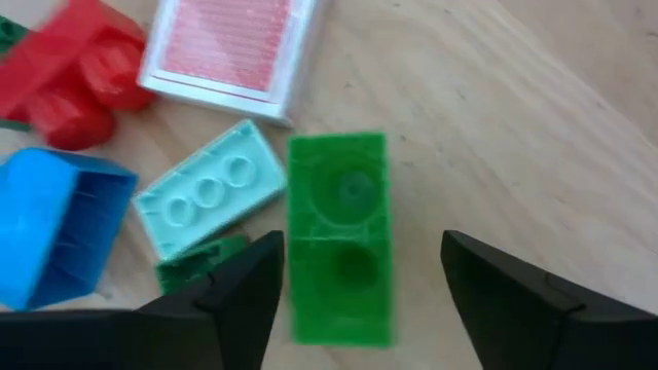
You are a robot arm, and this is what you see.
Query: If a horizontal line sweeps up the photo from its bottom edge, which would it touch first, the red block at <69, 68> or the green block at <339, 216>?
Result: the green block
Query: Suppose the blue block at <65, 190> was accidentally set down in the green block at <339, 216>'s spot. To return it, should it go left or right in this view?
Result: left
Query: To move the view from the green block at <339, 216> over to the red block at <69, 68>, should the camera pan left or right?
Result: left
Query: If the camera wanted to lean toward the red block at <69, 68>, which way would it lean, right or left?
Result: left
